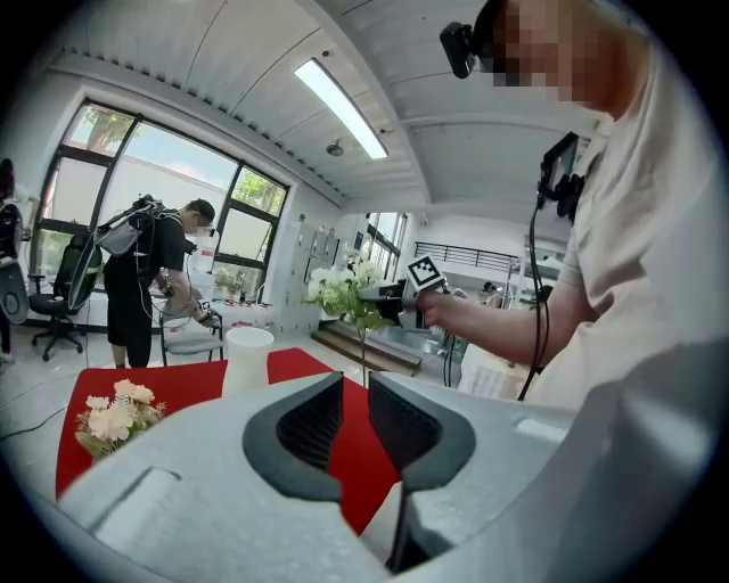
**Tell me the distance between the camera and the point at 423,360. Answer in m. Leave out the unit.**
2.58

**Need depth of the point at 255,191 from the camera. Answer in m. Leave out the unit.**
2.36

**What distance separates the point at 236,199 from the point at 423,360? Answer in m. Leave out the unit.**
3.87

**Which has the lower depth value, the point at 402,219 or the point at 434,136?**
point at 434,136

